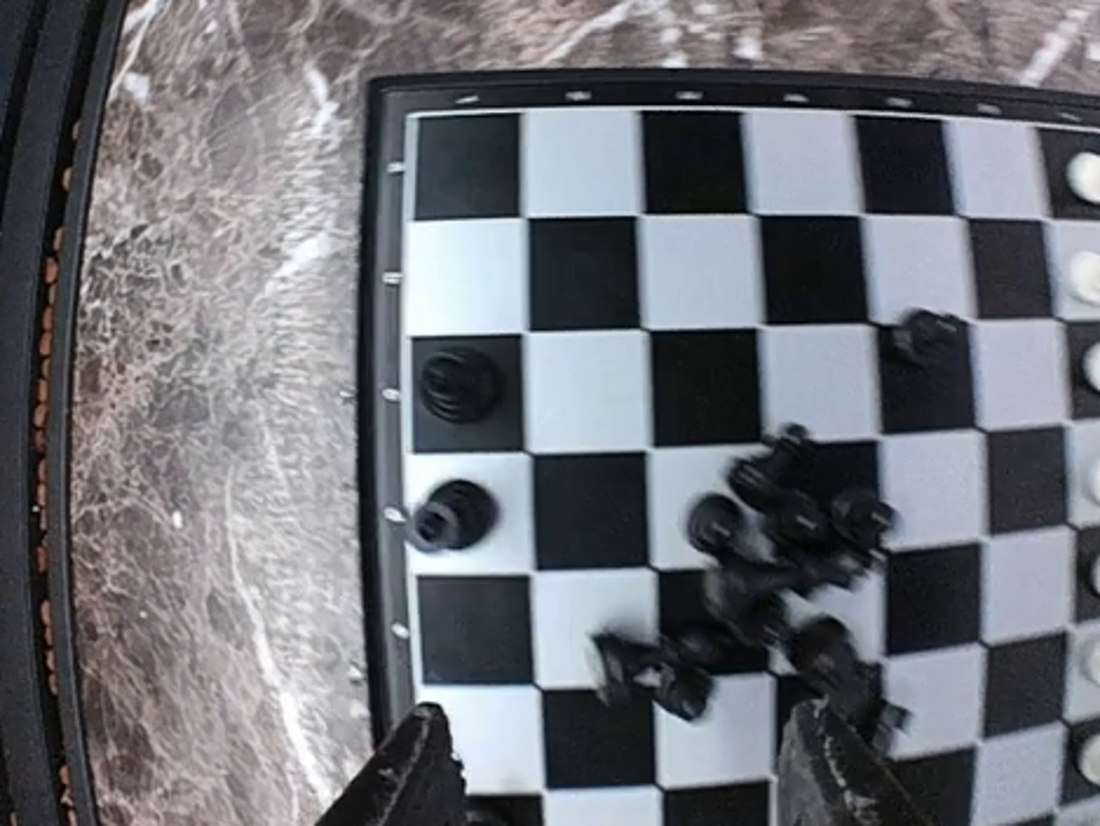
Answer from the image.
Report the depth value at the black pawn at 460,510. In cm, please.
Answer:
Around 19.7cm.
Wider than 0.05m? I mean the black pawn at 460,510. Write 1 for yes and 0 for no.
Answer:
0
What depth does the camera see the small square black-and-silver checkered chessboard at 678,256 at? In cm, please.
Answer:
Approximately 21.7cm.
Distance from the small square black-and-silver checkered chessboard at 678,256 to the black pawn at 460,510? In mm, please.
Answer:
roughly 88mm
